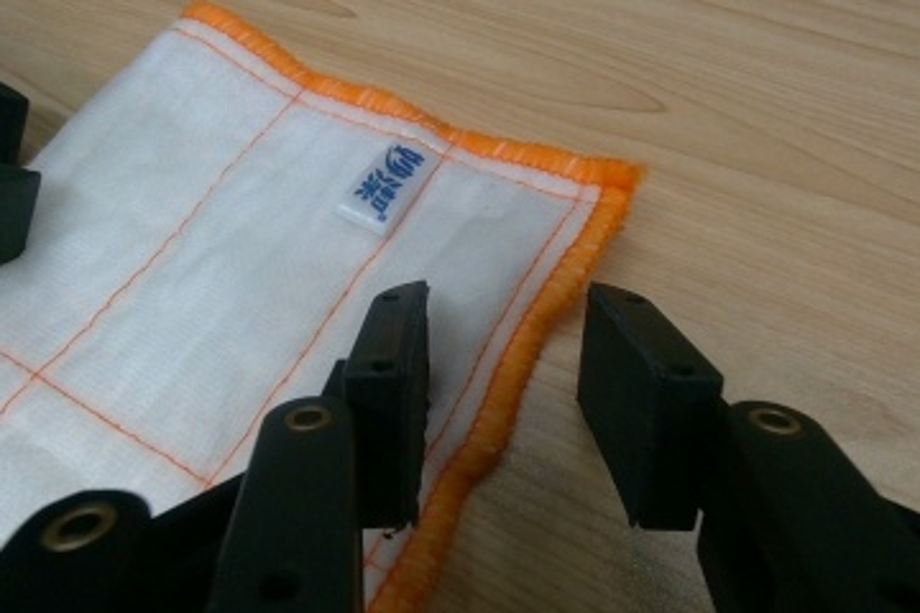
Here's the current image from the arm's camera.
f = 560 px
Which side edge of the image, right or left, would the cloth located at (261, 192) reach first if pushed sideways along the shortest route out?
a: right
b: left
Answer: b
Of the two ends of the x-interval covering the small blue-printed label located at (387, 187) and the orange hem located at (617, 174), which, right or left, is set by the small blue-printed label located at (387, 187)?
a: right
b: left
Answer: b
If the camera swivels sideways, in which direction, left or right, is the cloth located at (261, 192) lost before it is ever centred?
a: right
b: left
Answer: a
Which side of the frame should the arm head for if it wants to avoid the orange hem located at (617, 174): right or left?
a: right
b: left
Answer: b
